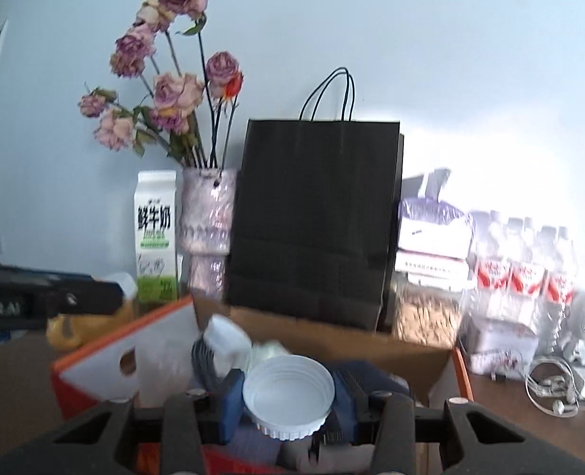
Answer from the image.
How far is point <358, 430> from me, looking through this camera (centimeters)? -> 8.7 cm
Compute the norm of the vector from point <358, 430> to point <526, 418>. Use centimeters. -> 37.3 cm
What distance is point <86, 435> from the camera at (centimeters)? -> 6.5 cm
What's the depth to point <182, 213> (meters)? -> 0.604 m
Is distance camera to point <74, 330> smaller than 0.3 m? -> no
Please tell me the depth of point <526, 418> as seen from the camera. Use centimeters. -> 30.8 cm
